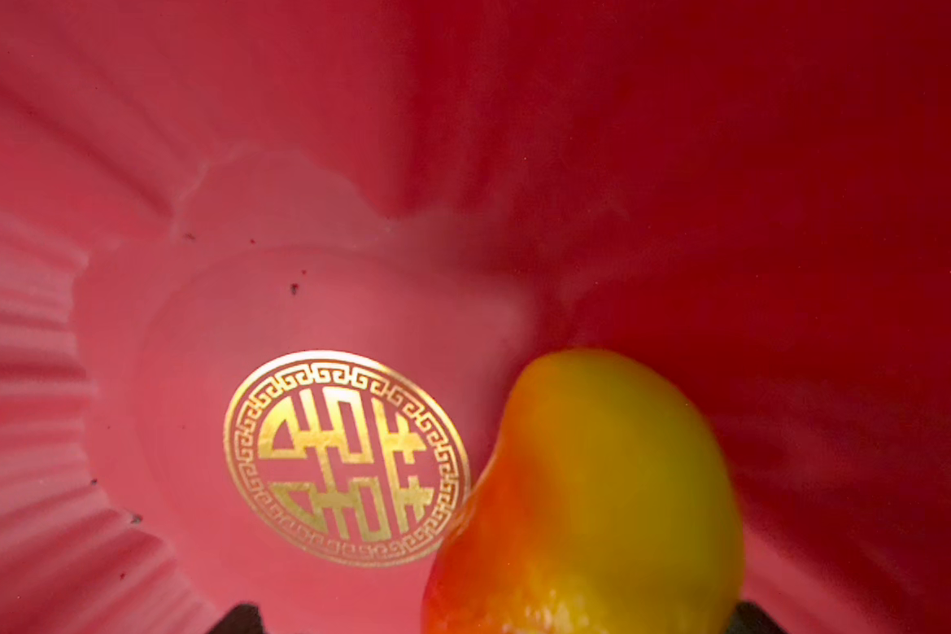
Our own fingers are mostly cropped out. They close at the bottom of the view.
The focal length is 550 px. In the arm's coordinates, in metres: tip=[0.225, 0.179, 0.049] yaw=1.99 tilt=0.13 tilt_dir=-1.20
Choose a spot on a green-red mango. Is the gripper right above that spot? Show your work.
Green-red mango: at (580, 523)
Going straight down, the gripper lands at: (498, 625)
Gap right in the image: about 0.013 m
Gap up in the image: about 0.026 m
Image right, in the arm's axes = (cos(yaw), sin(yaw)) = (cos(1.99), sin(1.99)) = (-0.407, 0.913)
Image up, in the arm's axes = (-sin(yaw), cos(yaw)) = (-0.913, -0.407)
Move = gap right * image right + gap up * image up = 0.013 * (-0.407, 0.913) + 0.026 * (-0.913, -0.407) = (-0.029, 0.001) m
Target = tip + move = (0.225, 0.179) + (-0.029, 0.001) = (0.196, 0.180) m
Length of the move = sqrt((-0.029)^2 + 0.001^2) = 0.029 m
Lined up (within 0.02 m)? 0.029 >= 0.02, so no
